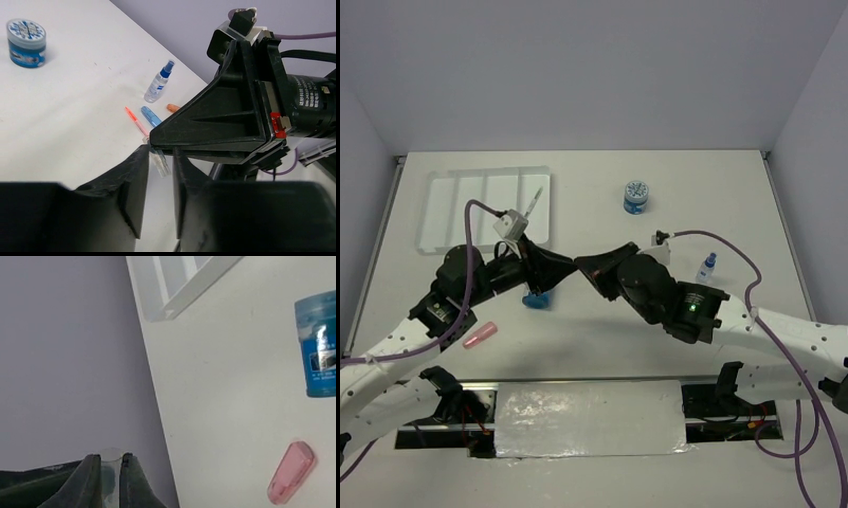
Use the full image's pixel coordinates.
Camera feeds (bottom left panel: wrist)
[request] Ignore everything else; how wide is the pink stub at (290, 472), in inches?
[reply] 1.1in
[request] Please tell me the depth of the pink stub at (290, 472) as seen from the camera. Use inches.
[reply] 17.1in
